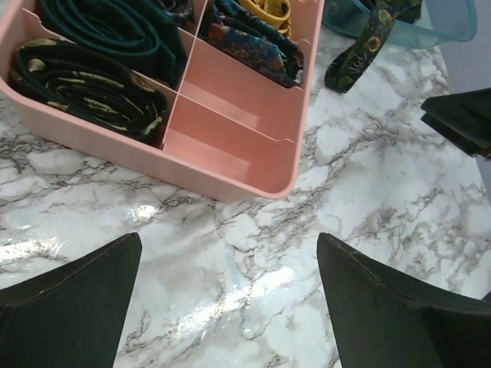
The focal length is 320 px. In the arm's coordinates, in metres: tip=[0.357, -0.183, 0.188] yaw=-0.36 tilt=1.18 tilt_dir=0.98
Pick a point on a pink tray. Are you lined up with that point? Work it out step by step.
Pink tray: pixel (229, 145)
Going straight down, the gripper lands at: (144, 259)
Gap right in the image: about 0.074 m
Gap up in the image: about 0.118 m
Image right, in the arm's axes = (cos(yaw), sin(yaw)) = (cos(-0.36), sin(-0.36)) = (0.936, -0.352)
Image up, in the arm's axes = (-sin(yaw), cos(yaw)) = (0.352, 0.936)
Move = gap right * image right + gap up * image up = 0.074 * (0.936, -0.352) + 0.118 * (0.352, 0.936) = (0.111, 0.084) m
Target = tip + move = (0.357, -0.183) + (0.111, 0.084) = (0.468, -0.099) m
Length of the move = sqrt(0.111^2 + 0.084^2) = 0.139 m
Lined up (within 0.02 m)? 0.139 >= 0.02, so no
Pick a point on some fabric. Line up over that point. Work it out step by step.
Fabric: pixel (64, 75)
Going straight down, the gripper lands at: (144, 259)
Gap right in the image: about -0.082 m
Gap up in the image: about 0.129 m
Image right, in the arm's axes = (cos(yaw), sin(yaw)) = (cos(-0.36), sin(-0.36)) = (0.936, -0.352)
Image up, in the arm's axes = (-sin(yaw), cos(yaw)) = (0.352, 0.936)
Move = gap right * image right + gap up * image up = -0.082 * (0.936, -0.352) + 0.129 * (0.352, 0.936) = (-0.031, 0.150) m
Target = tip + move = (0.357, -0.183) + (-0.031, 0.150) = (0.326, -0.033) m
Length of the move = sqrt((-0.031)^2 + 0.150^2) = 0.153 m
Lined up before moving (within 0.02 m)? 0.153 >= 0.02, so no
